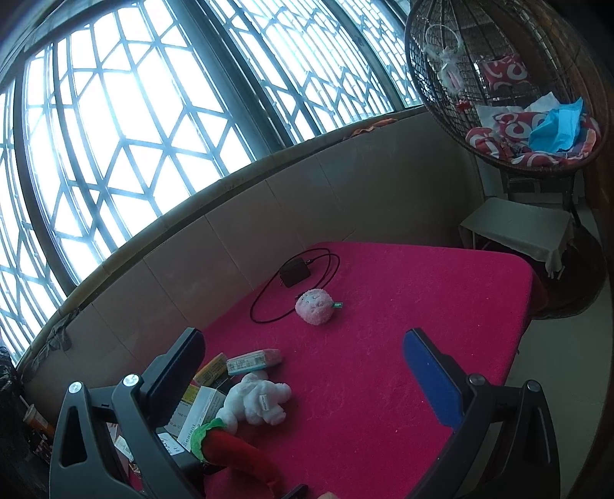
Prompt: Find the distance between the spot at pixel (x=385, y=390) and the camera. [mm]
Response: ~229 mm.

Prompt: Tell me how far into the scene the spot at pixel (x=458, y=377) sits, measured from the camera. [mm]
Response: ~64 mm.

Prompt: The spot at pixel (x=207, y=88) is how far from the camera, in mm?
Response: ~707 mm.

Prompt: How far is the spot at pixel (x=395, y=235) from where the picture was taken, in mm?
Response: ~951 mm.

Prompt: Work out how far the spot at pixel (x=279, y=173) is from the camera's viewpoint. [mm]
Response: ~662 mm.

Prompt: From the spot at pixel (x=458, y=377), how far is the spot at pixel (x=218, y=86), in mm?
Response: ~1050 mm.

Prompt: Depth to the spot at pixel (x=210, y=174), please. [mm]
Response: ~774 mm.

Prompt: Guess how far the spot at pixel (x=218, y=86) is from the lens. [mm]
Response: ~707 mm.

